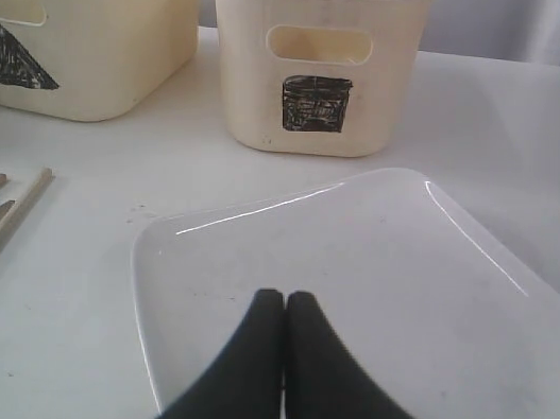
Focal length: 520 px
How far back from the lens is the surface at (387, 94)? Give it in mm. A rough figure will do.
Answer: ~424 mm
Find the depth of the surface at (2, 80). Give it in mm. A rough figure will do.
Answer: ~479 mm
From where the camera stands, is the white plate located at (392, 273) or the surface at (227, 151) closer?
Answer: The white plate located at (392, 273)
